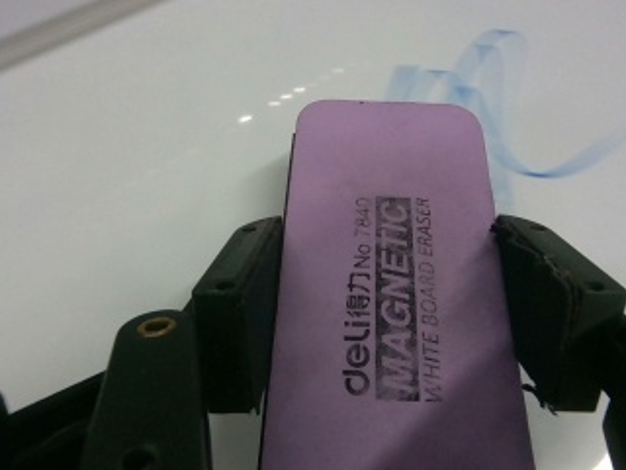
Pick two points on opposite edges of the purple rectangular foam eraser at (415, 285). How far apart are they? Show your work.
Physical size ≈ 4.4 cm
Opposite edges: (280, 285), (501, 285)
Size in the image = 501 - 280 = 221 px
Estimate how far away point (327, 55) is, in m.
0.17
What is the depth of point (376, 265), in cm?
8.6
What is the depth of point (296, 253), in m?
0.09
